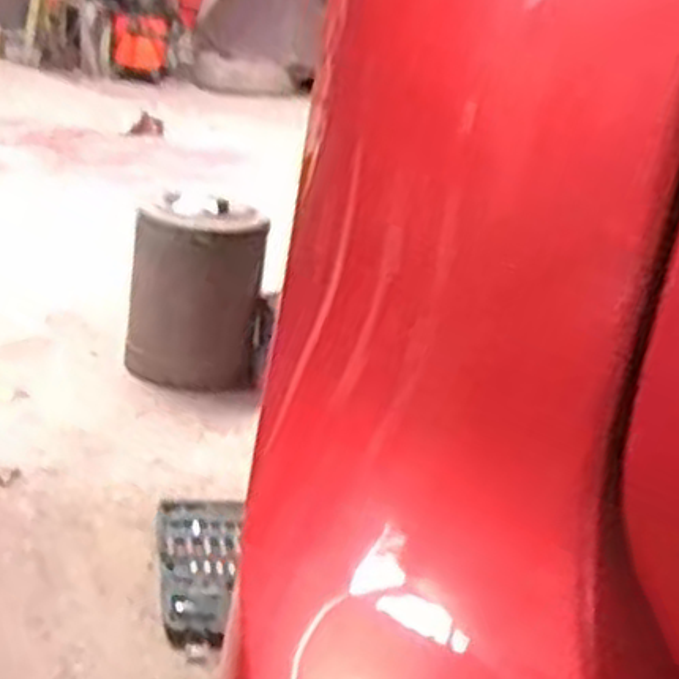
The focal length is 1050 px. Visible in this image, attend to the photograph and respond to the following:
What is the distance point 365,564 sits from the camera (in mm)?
527

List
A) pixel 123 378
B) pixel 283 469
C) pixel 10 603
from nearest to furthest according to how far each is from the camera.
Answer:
pixel 283 469, pixel 10 603, pixel 123 378

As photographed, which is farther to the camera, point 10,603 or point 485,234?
point 10,603

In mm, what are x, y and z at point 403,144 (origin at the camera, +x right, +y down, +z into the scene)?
(23, -74, 428)

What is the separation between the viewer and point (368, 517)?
1.680ft

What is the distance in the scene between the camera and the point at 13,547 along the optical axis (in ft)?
5.763

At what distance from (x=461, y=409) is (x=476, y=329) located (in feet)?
0.136

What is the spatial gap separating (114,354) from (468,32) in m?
2.316

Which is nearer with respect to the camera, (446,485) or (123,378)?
(446,485)

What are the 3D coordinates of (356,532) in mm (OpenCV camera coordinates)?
(8, 95, 514)

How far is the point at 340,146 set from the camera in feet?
1.396

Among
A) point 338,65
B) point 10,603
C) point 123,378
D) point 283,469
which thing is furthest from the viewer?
point 123,378

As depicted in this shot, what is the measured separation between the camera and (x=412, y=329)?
49.0cm

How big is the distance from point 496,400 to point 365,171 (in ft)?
0.539

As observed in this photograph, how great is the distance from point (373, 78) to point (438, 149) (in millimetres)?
44

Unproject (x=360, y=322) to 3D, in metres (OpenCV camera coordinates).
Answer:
(0.008, -0.006, 0.463)

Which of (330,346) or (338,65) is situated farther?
(330,346)

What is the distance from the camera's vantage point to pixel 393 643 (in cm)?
54.7

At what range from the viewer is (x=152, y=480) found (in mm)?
2059

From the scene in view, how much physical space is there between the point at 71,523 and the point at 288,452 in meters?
1.541

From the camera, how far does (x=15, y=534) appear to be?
1.798 m

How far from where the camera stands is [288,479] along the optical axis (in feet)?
1.498

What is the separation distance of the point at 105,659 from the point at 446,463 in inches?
41.98
